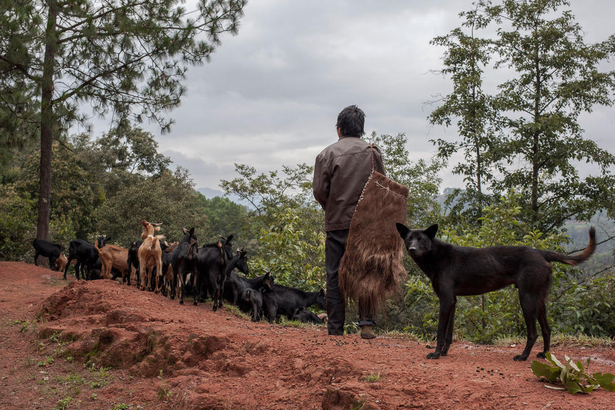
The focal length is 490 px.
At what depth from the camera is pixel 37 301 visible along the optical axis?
29.2 ft

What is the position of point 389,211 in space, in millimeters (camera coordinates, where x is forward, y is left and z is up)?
(5824, -975, -75)

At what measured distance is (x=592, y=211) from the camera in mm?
15953

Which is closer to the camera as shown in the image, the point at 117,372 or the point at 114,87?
the point at 117,372

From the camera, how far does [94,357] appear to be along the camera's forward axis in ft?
19.3

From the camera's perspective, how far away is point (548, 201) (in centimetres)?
1656

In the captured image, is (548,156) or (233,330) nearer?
(233,330)

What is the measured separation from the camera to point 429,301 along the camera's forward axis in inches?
425

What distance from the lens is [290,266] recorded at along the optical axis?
12.1m

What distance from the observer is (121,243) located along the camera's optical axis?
26.3m

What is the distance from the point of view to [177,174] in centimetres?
3869

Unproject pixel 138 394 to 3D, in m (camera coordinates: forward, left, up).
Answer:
(5.01, 1.73, -1.94)

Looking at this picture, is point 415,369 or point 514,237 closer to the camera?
point 415,369

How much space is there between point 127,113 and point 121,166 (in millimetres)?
21614

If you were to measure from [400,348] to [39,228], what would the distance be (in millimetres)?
14480

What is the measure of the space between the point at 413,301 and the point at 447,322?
9913mm

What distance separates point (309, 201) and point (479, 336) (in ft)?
59.4

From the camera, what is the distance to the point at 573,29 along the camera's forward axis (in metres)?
16.8

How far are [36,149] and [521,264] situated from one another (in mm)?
28246

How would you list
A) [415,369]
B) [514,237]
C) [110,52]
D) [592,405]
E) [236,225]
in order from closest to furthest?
[592,405], [415,369], [514,237], [110,52], [236,225]

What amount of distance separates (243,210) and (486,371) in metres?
60.5

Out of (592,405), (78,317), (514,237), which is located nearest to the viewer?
(592,405)

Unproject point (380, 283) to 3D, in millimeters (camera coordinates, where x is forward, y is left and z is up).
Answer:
(5719, -855, -917)
